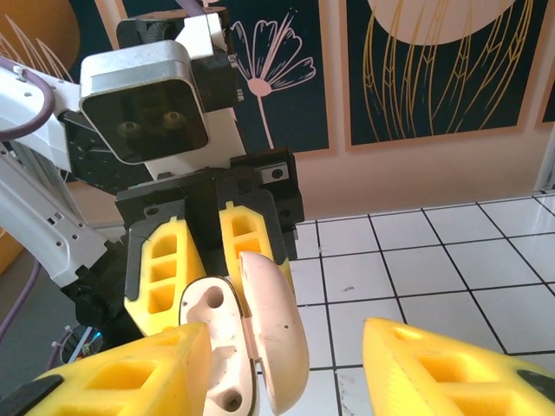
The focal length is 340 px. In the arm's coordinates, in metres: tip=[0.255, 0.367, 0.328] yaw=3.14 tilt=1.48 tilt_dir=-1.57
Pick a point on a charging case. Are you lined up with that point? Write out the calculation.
Charging case: at (269, 338)
Going straight down, the gripper lands at: (289, 365)
Gap right in the image ≈ -0.005 m
Gap up in the image ≈ 0.005 m
Image right, in the arm's axes = (cos(yaw), sin(yaw)) = (cos(3.14), sin(3.14)) = (-1.000, 0.002)
Image up, in the arm's axes = (-sin(yaw), cos(yaw)) = (-0.002, -1.000)
Move = gap right · image right + gap up · image up = -0.005 · (-1.000, 0.002) + 0.005 · (-0.002, -1.000) = (0.005, -0.005) m
Target = tip + move = (0.255, 0.367) + (0.005, -0.005) = (0.260, 0.362) m
Length of the move = √(0.005² + (-0.005)²) = 0.007 m
Lined up (within 0.02 m)? 0.007 < 0.02, so yes
